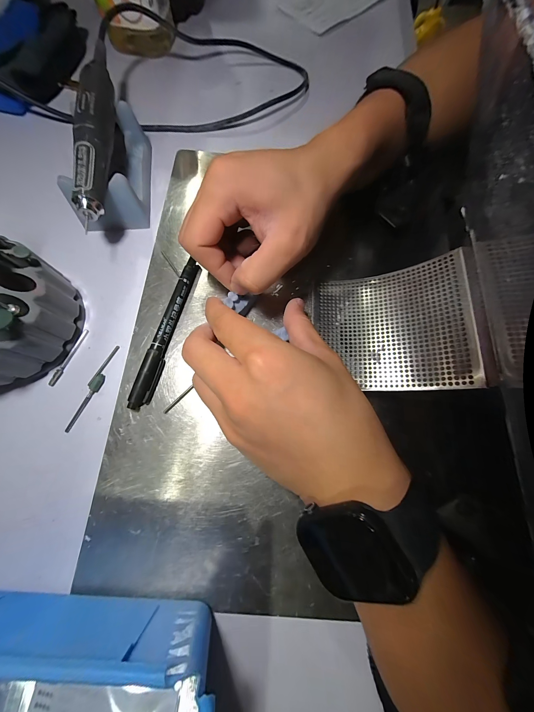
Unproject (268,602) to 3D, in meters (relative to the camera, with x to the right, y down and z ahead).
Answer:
(0.001, 0.163, 0.158)

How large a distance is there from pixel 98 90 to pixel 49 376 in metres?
0.250

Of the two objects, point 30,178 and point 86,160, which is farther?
point 30,178

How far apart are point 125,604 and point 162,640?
0.141 feet

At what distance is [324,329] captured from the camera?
0.202 metres

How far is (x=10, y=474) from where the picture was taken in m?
0.172

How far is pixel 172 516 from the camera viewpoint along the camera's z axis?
0.166m

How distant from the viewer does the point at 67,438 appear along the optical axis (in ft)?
0.586

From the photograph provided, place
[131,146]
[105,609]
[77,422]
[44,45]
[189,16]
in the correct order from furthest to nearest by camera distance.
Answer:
1. [189,16]
2. [44,45]
3. [131,146]
4. [77,422]
5. [105,609]

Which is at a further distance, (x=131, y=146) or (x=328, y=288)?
(x=131, y=146)

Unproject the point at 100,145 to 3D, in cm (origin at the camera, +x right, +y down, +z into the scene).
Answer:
(-13.4, -16.9, 19.2)

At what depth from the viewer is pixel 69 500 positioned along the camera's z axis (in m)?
0.167

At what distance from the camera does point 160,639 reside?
0.391ft

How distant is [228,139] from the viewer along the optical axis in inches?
10.64

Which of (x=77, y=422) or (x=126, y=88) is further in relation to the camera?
(x=126, y=88)

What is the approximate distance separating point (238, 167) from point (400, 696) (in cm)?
28.2

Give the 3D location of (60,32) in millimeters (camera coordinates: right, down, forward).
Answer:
(-237, -371, 274)

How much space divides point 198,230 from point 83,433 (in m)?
0.170

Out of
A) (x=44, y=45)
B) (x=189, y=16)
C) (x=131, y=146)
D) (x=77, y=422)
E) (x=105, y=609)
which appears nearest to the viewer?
(x=105, y=609)

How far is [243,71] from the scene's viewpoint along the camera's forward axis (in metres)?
0.305

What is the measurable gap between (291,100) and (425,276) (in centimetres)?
27.7

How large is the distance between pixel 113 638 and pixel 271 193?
0.250 meters

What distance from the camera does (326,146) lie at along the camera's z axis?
0.535 feet
